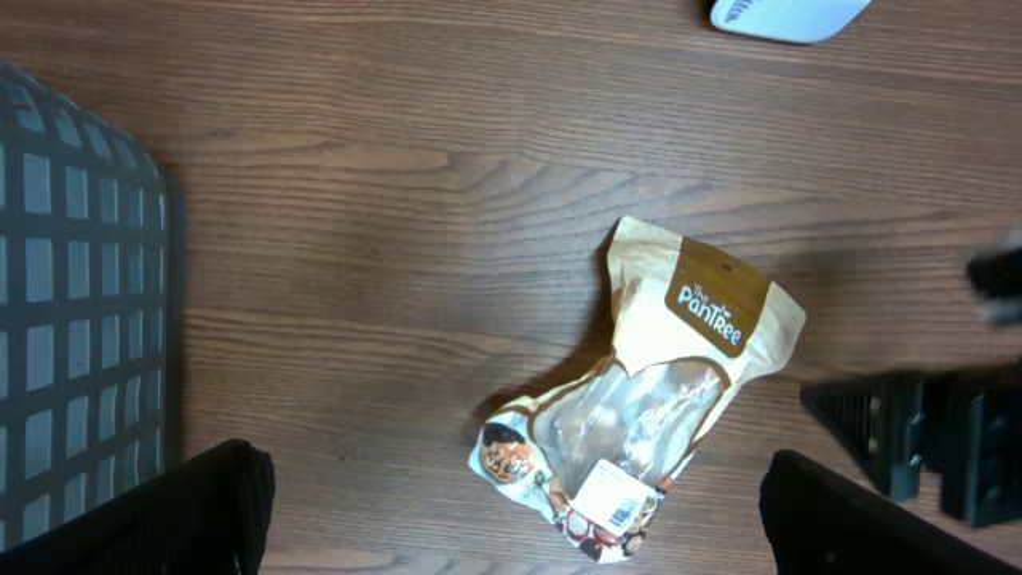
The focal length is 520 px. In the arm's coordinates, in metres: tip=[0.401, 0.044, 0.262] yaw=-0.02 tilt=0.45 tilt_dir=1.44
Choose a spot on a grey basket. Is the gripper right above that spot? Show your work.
Grey basket: pixel (90, 277)
Where the gripper would land: (490, 333)
Error right in the picture ≈ -0.188 m
Error up in the picture ≈ 0.035 m
Picture right, in the arm's axes = (cos(yaw), sin(yaw)) = (cos(-0.02), sin(-0.02)) = (1.000, -0.020)
Picture up, in the arm's axes = (-sin(yaw), cos(yaw)) = (0.020, 1.000)
Move = error right × picture right + error up × picture up = -0.188 × (1.000, -0.020) + 0.035 × (0.020, 1.000) = (-0.187, 0.039) m
New position = tip + move = (0.401, 0.044) + (-0.187, 0.039) = (0.214, 0.083) m
Length of the move = √((-0.187)² + 0.039²) = 0.191 m
Lined up (within 0.02 m)? 0.191 ≥ 0.02, so no
